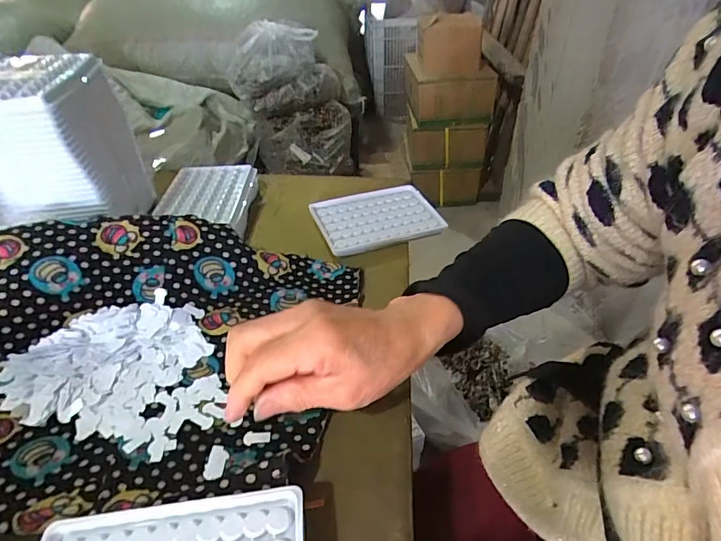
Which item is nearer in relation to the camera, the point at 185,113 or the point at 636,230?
the point at 636,230

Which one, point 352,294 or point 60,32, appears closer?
point 352,294

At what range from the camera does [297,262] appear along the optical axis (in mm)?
436

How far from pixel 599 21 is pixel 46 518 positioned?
152.2cm

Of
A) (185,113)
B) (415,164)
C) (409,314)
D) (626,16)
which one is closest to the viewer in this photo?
(409,314)

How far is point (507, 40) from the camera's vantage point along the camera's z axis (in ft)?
6.70

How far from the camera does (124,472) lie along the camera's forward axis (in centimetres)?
28.7

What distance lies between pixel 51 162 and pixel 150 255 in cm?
11.4

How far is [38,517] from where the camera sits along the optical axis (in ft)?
0.85

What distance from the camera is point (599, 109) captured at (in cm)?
105.1

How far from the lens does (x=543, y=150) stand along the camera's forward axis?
135.3cm

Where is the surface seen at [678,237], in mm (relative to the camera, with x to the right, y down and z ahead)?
(167, -17, 231)

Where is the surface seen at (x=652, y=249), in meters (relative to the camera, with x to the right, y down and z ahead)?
(0.205, -0.015, 0.311)

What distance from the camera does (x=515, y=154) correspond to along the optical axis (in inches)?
59.23

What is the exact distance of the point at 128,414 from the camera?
317 millimetres

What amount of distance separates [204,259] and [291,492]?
217 millimetres

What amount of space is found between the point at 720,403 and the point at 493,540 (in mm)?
232

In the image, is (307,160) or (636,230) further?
(307,160)

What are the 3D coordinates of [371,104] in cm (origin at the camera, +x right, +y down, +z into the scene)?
(6.7, -103.0, 280.2)

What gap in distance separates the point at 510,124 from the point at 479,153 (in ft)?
0.74

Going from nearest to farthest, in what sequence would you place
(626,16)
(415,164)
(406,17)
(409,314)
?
1. (409,314)
2. (626,16)
3. (415,164)
4. (406,17)

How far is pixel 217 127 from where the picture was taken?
1.74 metres

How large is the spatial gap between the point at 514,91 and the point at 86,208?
1.72 meters
